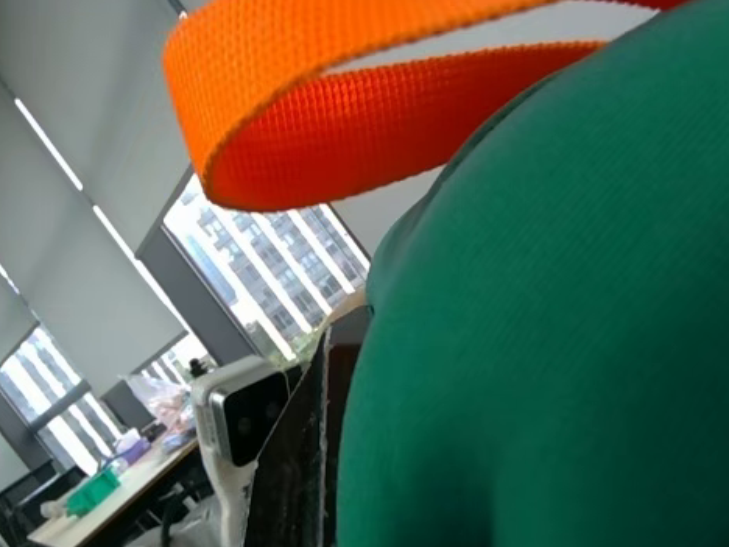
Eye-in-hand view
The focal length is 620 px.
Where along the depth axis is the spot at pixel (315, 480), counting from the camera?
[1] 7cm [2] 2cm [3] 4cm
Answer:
1
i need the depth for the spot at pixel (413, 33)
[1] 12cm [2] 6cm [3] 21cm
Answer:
2
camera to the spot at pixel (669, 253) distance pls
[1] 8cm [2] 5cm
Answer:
2
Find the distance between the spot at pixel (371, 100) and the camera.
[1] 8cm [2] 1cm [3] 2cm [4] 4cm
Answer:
1
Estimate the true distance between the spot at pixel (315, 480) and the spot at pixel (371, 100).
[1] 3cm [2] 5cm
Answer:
2
